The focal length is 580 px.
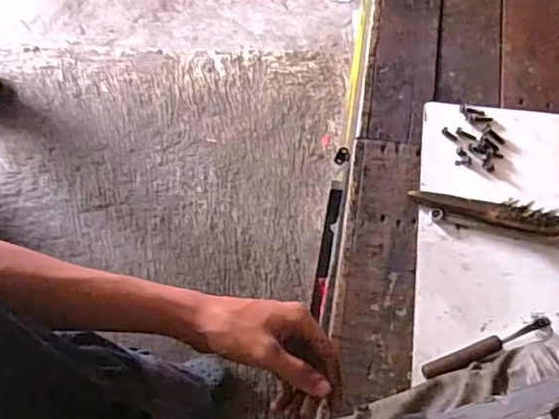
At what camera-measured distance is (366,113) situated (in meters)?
0.873

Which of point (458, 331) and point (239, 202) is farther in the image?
point (239, 202)

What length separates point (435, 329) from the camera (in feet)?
2.440

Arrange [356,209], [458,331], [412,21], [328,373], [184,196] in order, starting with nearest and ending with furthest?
[328,373], [458,331], [356,209], [412,21], [184,196]

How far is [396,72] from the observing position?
90.0cm

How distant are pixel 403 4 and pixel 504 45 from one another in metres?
0.174

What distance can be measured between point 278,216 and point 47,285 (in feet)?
3.504

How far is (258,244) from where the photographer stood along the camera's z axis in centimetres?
148.0

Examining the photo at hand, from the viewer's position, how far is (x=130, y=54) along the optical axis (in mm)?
1697

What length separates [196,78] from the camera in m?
1.660

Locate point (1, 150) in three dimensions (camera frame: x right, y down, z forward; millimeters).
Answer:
(-761, -160, 1584)

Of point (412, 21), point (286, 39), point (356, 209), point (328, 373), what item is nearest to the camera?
point (328, 373)

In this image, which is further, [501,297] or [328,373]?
[501,297]

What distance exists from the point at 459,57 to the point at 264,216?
735 mm

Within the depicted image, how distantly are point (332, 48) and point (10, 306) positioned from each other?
4.838 ft

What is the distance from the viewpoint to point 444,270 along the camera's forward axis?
2.545 feet

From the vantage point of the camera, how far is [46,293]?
0.456 meters

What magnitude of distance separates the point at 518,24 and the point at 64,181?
3.813 ft

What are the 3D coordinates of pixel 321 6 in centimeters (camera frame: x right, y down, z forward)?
(13.5, -65.6, 186.6)

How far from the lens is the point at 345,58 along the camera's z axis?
1688 millimetres

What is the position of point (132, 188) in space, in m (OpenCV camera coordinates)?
(-0.392, -0.056, 1.543)

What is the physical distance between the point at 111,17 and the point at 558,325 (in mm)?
1650

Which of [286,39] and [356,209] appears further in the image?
[286,39]
